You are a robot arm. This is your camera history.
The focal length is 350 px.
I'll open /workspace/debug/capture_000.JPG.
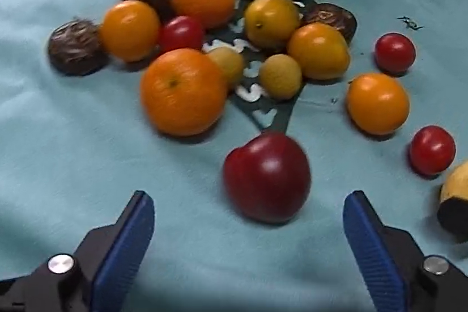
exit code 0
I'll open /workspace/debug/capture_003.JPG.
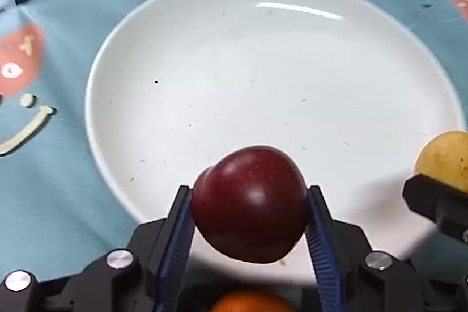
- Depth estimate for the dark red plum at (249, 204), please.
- 9.7 cm.
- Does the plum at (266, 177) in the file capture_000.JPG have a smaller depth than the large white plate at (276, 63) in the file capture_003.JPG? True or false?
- True.
